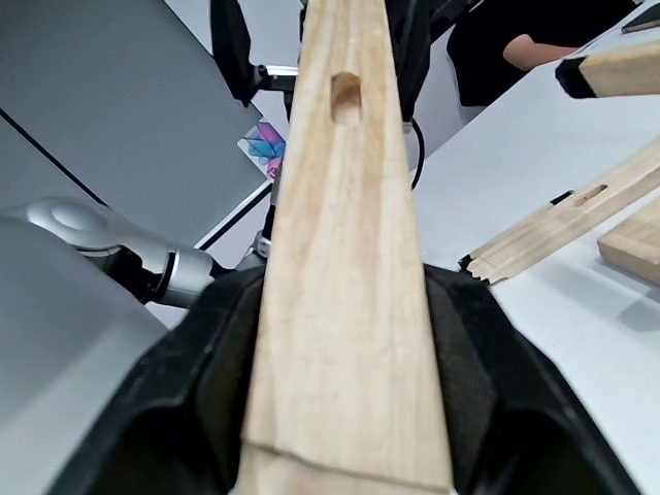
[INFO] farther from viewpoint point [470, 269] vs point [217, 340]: point [470, 269]
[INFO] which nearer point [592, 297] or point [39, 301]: point [39, 301]
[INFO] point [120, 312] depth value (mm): 211
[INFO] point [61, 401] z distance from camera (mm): 157
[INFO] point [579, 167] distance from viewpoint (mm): 353
